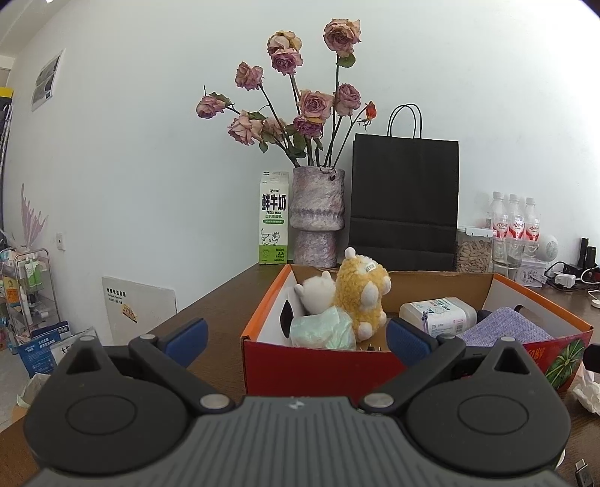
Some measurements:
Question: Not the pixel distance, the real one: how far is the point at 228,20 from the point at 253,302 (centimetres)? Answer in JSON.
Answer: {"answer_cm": 94.4}

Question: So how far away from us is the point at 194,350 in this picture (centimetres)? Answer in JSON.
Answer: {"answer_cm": 12.0}

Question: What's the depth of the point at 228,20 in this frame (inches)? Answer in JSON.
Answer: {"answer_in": 27.9}

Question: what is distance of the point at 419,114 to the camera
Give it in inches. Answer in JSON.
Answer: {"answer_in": 25.5}

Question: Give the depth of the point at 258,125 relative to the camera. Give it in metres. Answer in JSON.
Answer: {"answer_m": 0.553}

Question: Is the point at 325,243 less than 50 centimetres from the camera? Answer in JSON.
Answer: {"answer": false}

